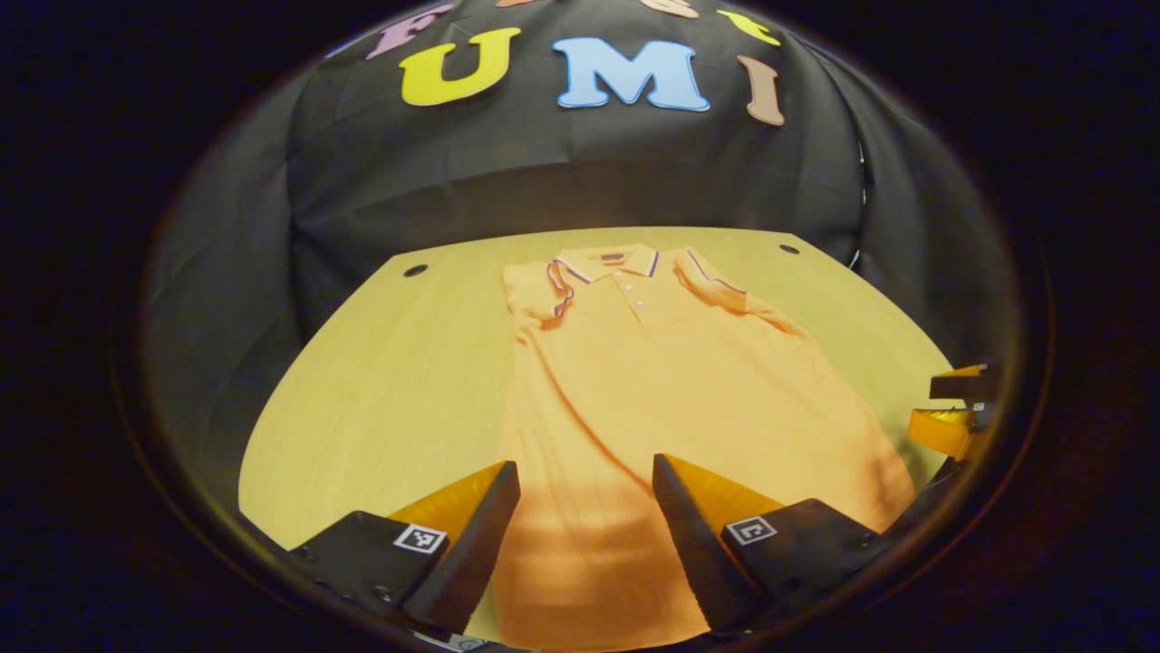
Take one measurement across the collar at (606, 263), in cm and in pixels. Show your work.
Physical size: about 15.6 cm
Opposite edges: (565, 267), (658, 259)
Size in the image = sqrt((658 - 565)^2 + (267 - 259)^2) = 93 px
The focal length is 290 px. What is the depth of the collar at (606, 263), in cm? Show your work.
Depth = focal length * physical size / size in the image = 290 * 15.6 / 93 = 48.6 cm
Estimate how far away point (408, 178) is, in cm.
55.0
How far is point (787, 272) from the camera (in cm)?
44.5
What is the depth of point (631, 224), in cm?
67.4
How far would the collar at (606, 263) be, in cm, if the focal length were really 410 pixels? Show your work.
Depth = focal length * physical size / size in the image = 410 * 15.6 / 93 = 68.8 cm
